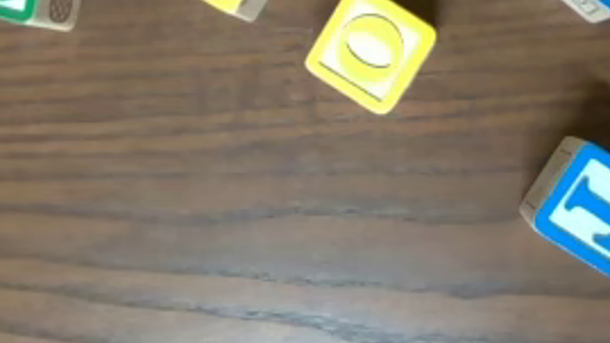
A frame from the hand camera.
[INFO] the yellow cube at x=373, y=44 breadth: 3.0 cm
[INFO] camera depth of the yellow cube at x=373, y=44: 21.7 cm
